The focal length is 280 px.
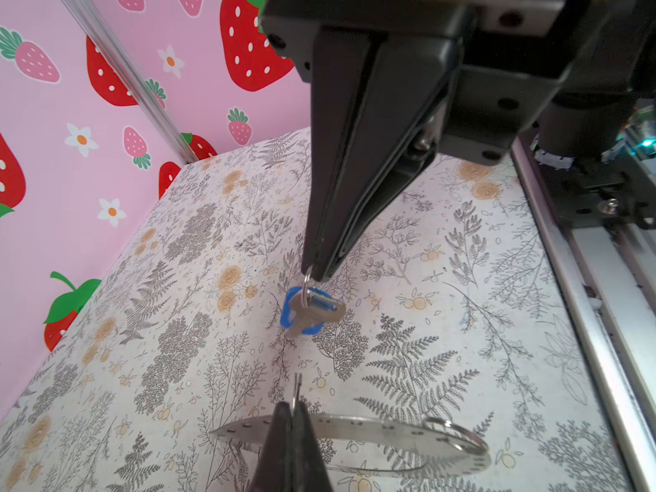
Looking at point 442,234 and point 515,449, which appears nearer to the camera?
point 515,449

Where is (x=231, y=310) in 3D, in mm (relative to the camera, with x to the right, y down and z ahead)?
(-132, 81, 353)

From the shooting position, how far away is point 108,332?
403mm

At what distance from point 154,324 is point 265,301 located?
0.190 metres

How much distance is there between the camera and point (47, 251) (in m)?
0.455

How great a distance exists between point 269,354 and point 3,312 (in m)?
0.490

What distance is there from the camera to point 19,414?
349mm

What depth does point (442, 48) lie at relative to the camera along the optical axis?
8.2cm

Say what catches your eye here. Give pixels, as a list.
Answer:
- keyring (306, 294)

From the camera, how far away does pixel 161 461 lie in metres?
0.255

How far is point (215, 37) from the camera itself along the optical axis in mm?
566

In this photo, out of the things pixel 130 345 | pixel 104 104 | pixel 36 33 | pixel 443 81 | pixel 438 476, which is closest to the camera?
pixel 443 81

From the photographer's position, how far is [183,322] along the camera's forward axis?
36.6 centimetres

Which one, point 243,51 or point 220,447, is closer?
point 220,447

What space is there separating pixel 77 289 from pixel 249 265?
0.406 metres

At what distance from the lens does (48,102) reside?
18.92 inches

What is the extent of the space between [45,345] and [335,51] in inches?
26.29

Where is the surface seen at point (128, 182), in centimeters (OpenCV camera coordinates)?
(-48.6, -14.4, 61.7)
